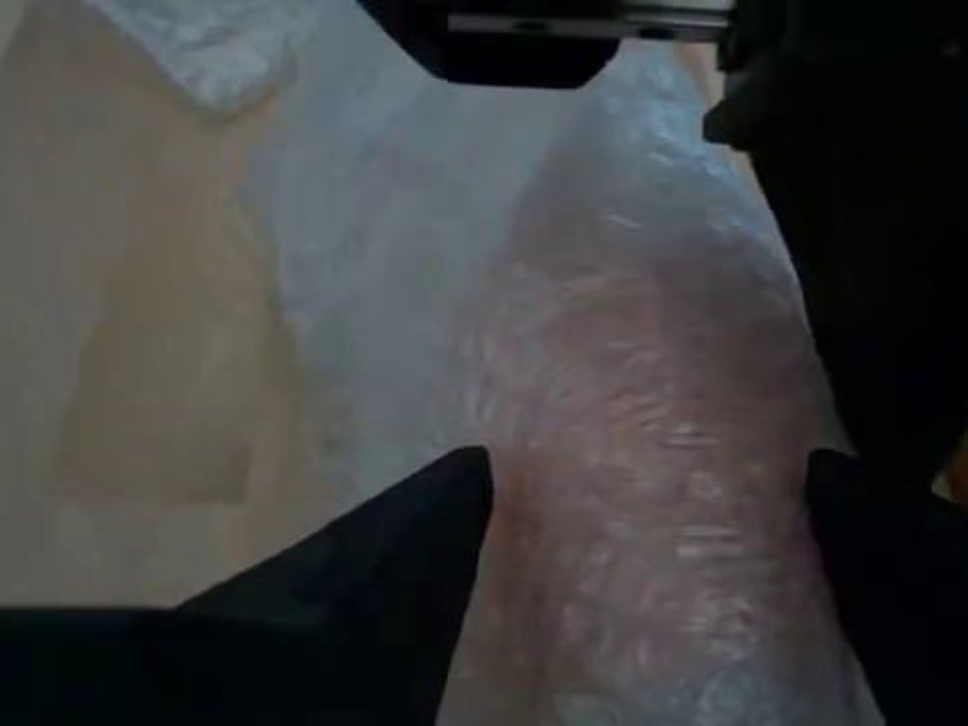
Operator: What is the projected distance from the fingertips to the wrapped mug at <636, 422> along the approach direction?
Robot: 0.9cm
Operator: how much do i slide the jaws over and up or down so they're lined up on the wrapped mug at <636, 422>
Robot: left: 0.0cm, then up: 0.6cm
